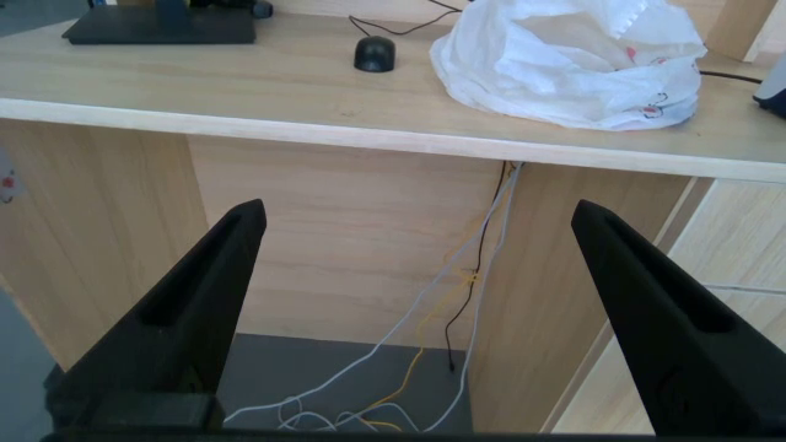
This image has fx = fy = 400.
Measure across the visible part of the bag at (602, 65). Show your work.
Actual size ≈ 27.6 cm
Edges: (434, 65), (695, 65)
Apparent size = 695 - 434 = 261 px
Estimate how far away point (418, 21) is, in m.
0.731
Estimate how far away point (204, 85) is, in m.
0.426
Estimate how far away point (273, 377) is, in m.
1.171
